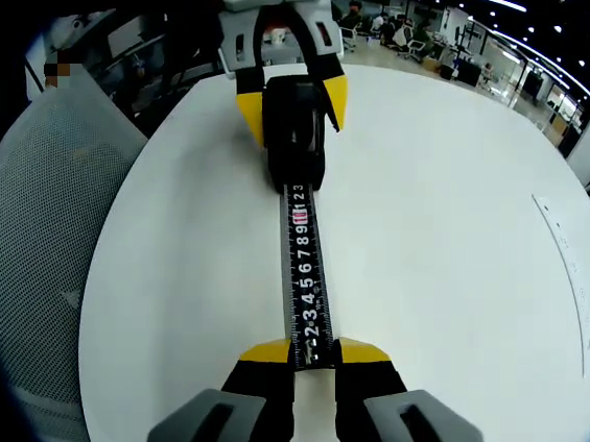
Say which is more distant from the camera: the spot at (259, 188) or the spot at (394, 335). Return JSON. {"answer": "spot at (259, 188)"}
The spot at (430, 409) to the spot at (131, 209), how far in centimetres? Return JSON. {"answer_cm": 28.3}
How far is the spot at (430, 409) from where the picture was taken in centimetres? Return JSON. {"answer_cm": 3.9}
